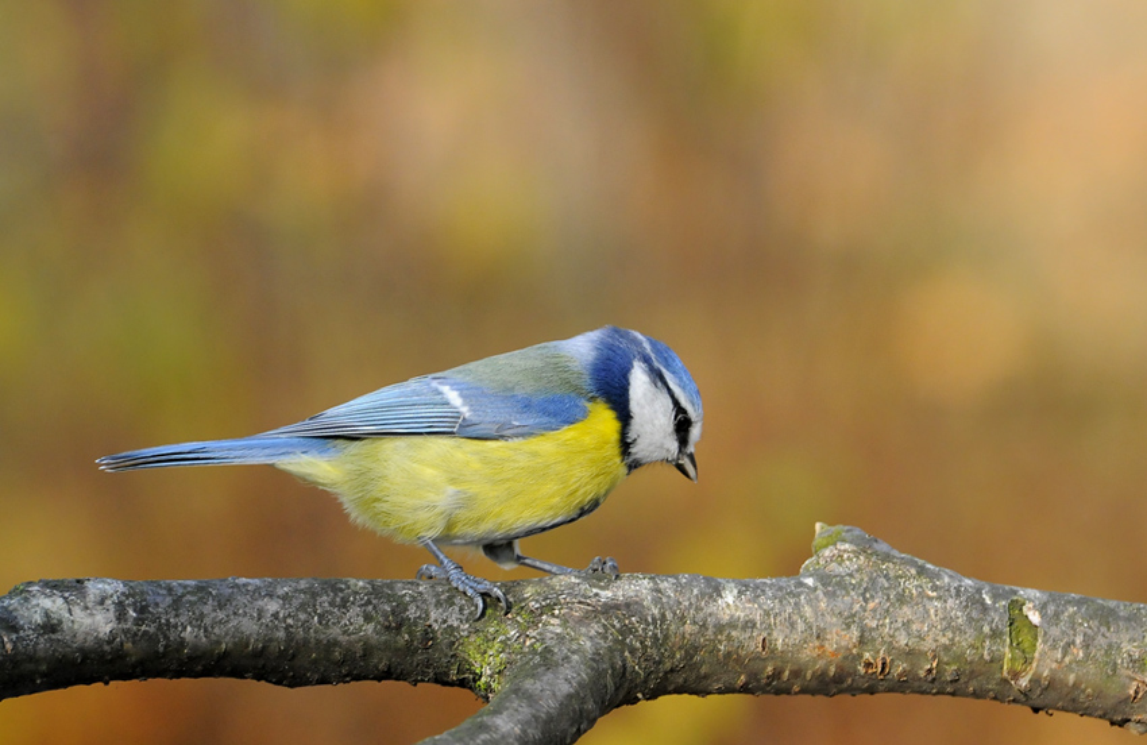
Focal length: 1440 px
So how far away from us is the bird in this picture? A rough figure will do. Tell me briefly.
About 26 cm from the camera.
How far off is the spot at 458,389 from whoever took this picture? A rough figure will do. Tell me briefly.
Around 28 cm.
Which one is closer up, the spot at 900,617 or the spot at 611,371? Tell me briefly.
The closer one is the spot at 900,617.
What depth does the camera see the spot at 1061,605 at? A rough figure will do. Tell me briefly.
The camera is 24 cm from the spot at 1061,605.
